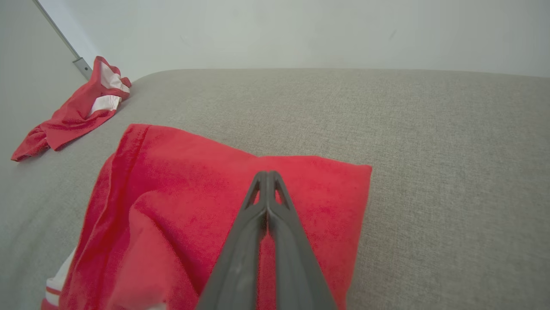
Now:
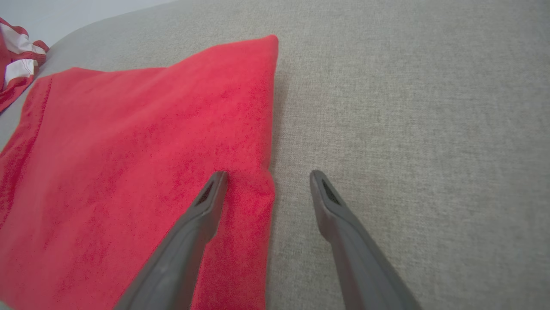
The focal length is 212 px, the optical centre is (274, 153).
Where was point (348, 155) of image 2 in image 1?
[423, 298]
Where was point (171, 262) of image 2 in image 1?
on the gripper
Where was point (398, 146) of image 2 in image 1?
[476, 301]
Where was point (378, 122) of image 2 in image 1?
[454, 267]
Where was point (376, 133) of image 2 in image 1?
[453, 279]
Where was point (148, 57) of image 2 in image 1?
[224, 126]
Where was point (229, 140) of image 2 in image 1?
hidden
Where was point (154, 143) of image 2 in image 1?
hidden
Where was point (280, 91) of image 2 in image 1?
hidden
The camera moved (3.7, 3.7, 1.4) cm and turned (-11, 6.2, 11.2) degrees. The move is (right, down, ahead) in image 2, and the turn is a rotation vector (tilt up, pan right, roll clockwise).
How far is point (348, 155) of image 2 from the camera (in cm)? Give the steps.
Same point in image 1: (423, 298)
Lens distortion: too large to triangulate
Depth by eye ≈ 11.1 cm
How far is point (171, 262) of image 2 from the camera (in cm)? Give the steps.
Same point in image 1: it moves with the camera, so can't triangulate
Depth by eye ≈ 6.1 cm
